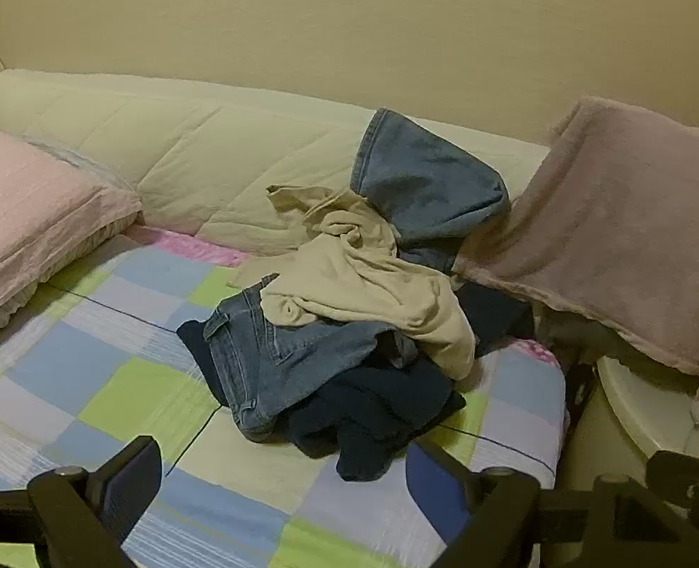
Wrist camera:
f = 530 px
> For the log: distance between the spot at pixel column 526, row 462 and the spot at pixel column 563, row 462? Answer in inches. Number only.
16
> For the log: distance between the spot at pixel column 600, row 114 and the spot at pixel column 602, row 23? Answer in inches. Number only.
11
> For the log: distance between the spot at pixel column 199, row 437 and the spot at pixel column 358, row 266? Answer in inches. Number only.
13
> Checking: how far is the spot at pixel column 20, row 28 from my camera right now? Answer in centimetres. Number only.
115
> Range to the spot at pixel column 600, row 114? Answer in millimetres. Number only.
661
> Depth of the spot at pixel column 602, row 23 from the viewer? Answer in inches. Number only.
31
